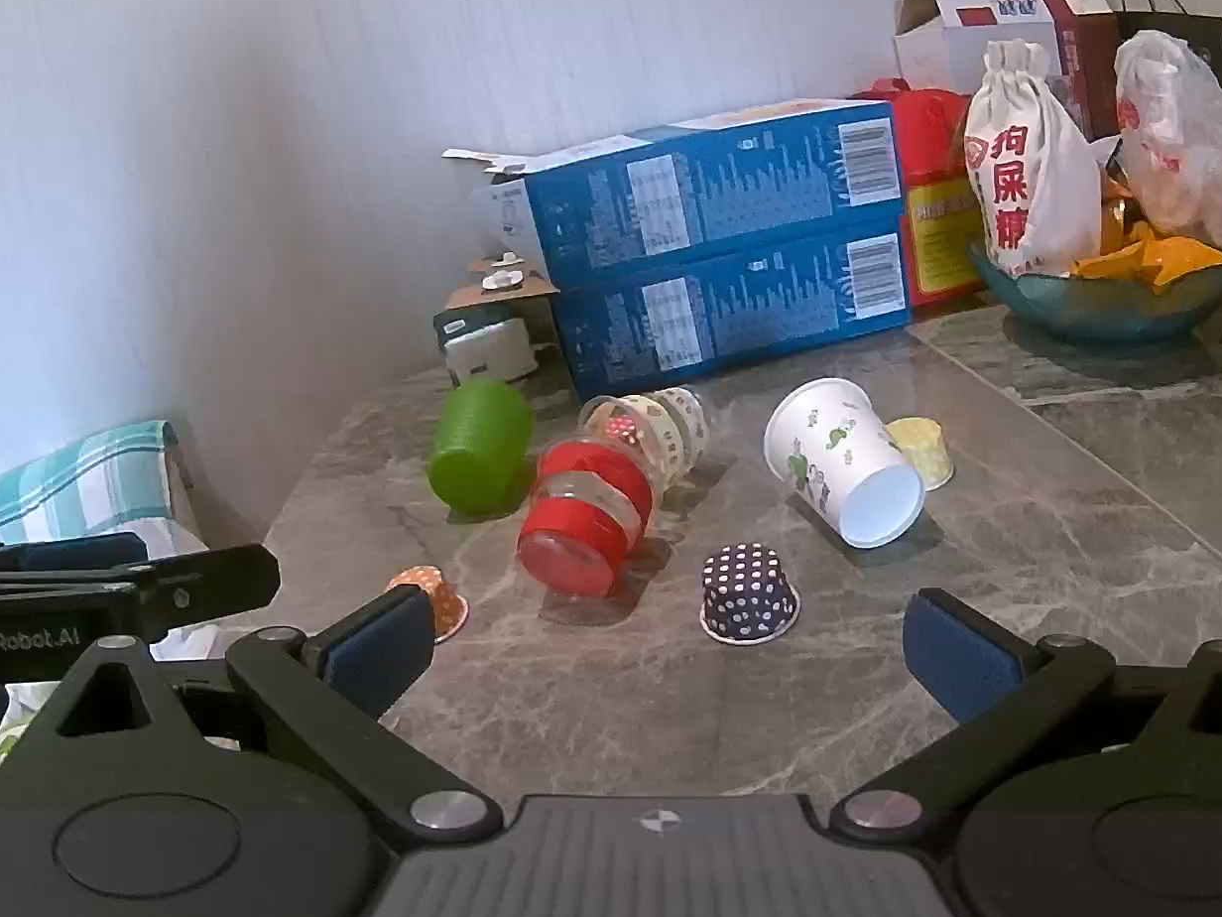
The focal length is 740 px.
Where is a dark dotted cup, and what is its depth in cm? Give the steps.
Pixel: (747, 594)
Edges: (738, 544), (756, 644)
Size in the image = sqrt((756 - 738)^2 + (644 - 544)^2) = 102 px
Actual size ≈ 4.9 cm
Depth = focal length * actual size / size in the image = 740 * 4.9 / 102 = 35.5 cm
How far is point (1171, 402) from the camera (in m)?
0.413
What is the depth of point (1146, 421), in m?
0.404
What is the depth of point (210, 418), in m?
0.822
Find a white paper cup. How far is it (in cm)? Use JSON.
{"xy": [844, 460], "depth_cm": 36.0}
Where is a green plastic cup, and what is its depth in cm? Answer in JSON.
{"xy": [479, 446], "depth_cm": 48.5}
